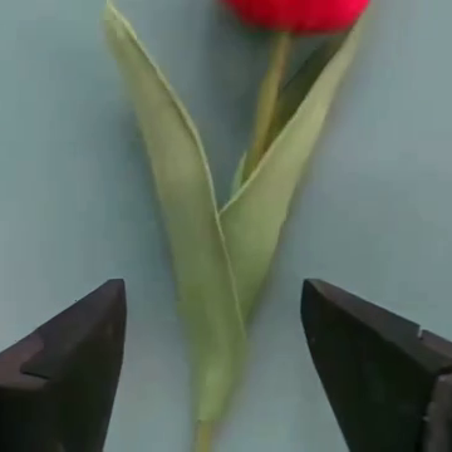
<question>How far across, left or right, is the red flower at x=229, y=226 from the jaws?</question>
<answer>right 0.001 meters</answer>
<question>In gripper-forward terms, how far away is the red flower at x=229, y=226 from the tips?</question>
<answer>0.006 meters</answer>
